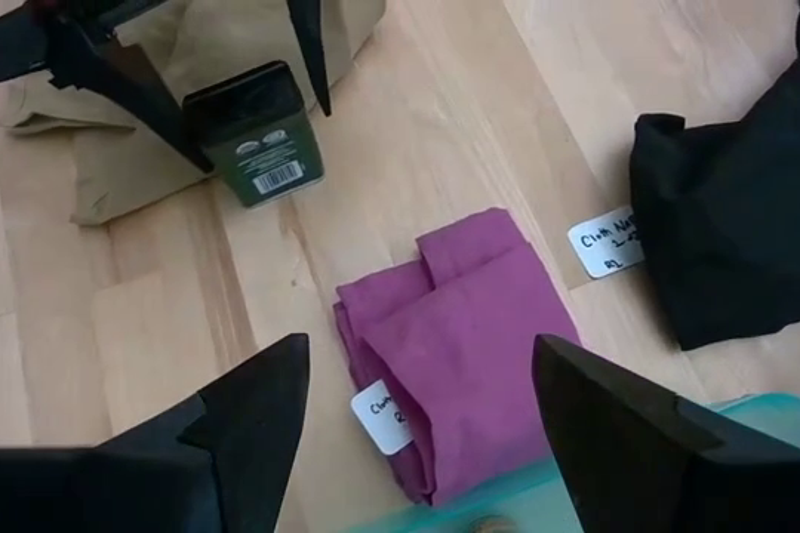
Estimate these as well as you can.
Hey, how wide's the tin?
around 2.2 in
